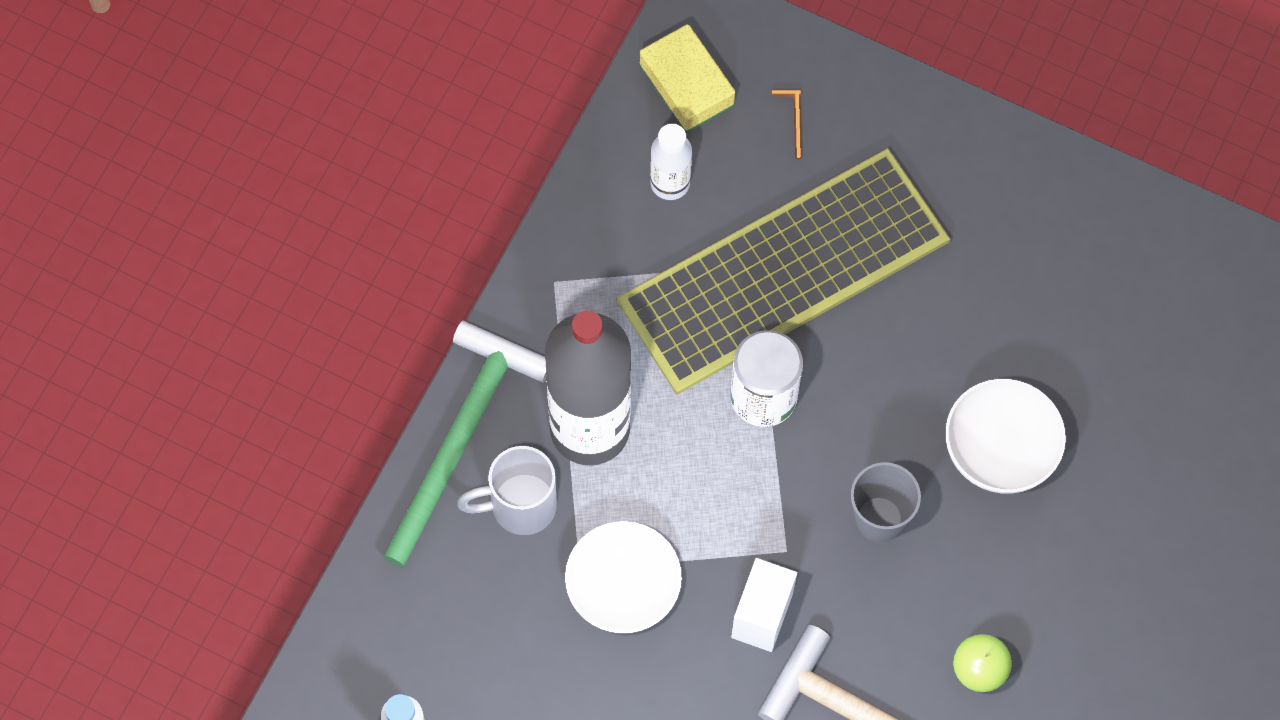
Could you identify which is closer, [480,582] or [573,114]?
[480,582]

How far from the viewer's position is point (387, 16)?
14.047 feet

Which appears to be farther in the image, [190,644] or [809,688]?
[190,644]

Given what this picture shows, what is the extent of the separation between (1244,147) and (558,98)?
0.995 metres

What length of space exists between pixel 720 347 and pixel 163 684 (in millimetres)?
1114

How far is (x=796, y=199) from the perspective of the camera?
3282 mm

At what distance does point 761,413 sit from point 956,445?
0.713 ft

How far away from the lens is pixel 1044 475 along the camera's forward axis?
315.3cm

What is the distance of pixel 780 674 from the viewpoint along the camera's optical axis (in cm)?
308.8

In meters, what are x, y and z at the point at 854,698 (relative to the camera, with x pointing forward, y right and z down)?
(3.071, 0.226, 0.356)

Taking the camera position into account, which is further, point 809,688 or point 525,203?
point 525,203

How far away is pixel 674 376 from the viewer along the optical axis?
10.518 feet

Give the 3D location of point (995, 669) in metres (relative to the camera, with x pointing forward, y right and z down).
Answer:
(3.053, 0.372, 0.324)

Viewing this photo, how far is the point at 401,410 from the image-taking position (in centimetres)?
406.6

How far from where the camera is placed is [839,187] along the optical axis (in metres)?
3.284

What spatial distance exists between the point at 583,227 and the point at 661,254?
94 millimetres

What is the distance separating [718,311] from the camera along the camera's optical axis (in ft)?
10.597
